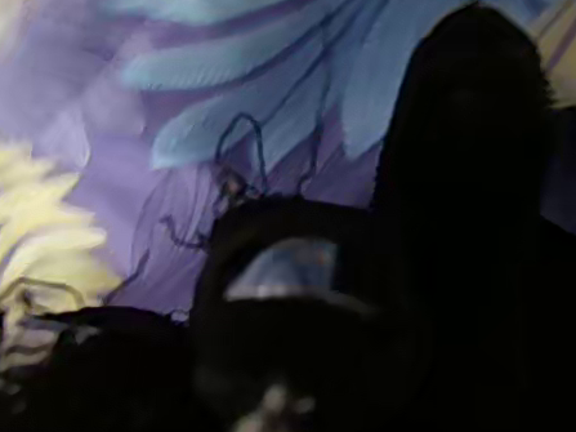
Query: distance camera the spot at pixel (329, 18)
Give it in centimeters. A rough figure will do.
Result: Roughly 13 centimeters
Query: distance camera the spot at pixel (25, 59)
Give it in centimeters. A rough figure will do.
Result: Roughly 13 centimeters
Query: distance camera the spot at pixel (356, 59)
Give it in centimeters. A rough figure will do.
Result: Roughly 13 centimeters
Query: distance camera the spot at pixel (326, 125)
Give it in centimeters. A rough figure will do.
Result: Roughly 15 centimeters
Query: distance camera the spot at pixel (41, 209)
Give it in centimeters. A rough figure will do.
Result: Roughly 17 centimeters
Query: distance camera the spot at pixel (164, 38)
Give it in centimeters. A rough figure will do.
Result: Roughly 13 centimeters
